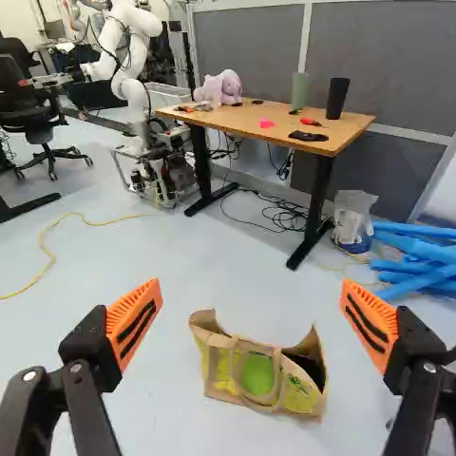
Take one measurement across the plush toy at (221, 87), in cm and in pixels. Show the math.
Real span ≈ 25.6 cm
Opposite edges: (194, 93), (240, 84)
Span in pixels = √((240 − 194)² + (93 − 84)²) = 47 px
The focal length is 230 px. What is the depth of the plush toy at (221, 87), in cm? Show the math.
Depth = focal length × real span ÷ span in pixels = 230 × 25.6 ÷ 47 = 125.3 cm
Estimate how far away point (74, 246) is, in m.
1.45
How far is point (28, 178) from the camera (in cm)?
219.9
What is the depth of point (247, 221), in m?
1.64
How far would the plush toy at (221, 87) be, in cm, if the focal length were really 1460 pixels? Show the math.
Depth = focal length × real span ÷ span in pixels = 1460 × 25.6 ÷ 47 = 795.2 cm
